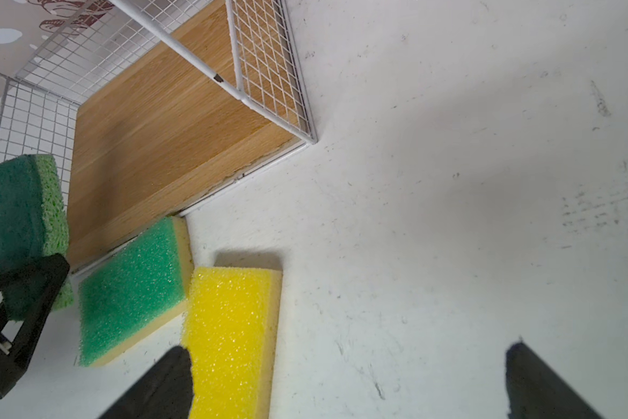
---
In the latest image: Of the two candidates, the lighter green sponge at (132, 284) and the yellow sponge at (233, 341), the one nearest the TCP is the yellow sponge.
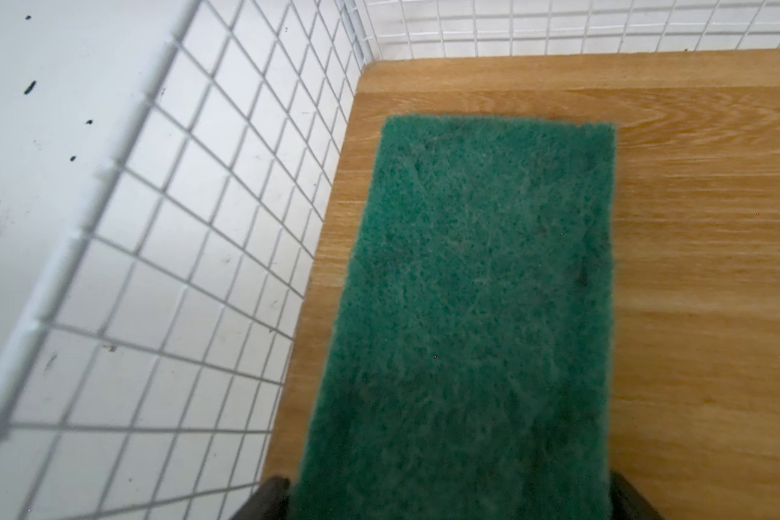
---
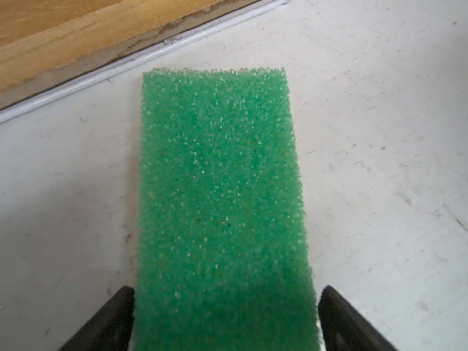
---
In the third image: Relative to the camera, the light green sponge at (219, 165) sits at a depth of 10 centimeters.
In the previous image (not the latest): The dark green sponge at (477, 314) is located 4 centimeters from the end effector's fingertips.
